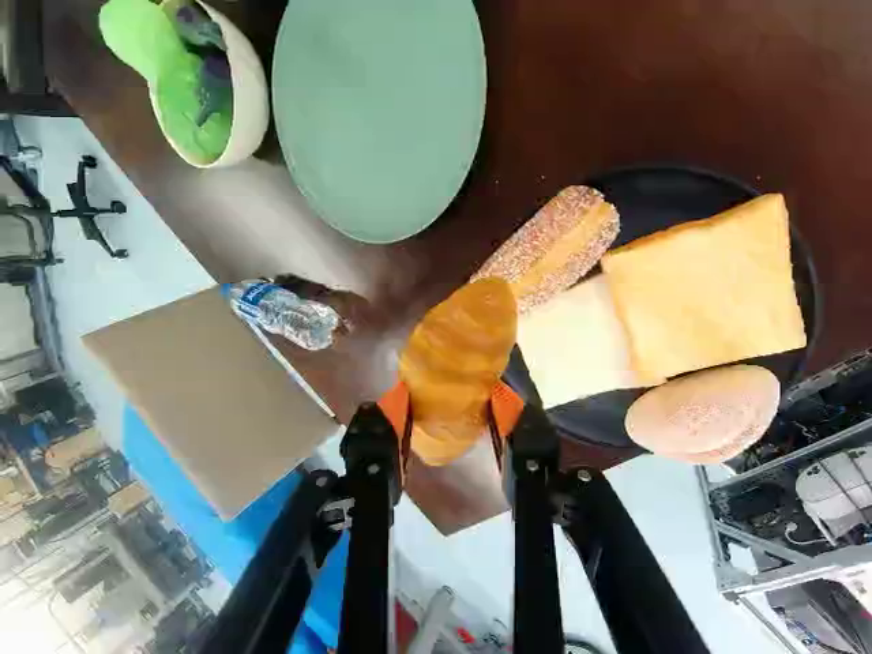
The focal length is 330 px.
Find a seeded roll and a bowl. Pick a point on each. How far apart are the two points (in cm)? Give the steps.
Seeded roll: at (560, 245), depth ~ 24.0 cm
Bowl: at (251, 104), depth ~ 34.7 cm
Offset across the image ~ 34.8 cm
Depth offset = 34.7 - 24.0 = 10.7 cm
Total distance = sqrt(offset across the image**2 + depth offset**2) = sqrt(34.8**2 + 10.7**2) = 36.4 cm
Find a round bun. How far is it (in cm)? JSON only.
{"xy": [706, 413], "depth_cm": 24.3}
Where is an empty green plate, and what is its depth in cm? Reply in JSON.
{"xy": [379, 115], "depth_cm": 32.8}
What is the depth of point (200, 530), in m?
1.910
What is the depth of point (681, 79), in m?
0.228
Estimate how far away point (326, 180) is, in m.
0.375
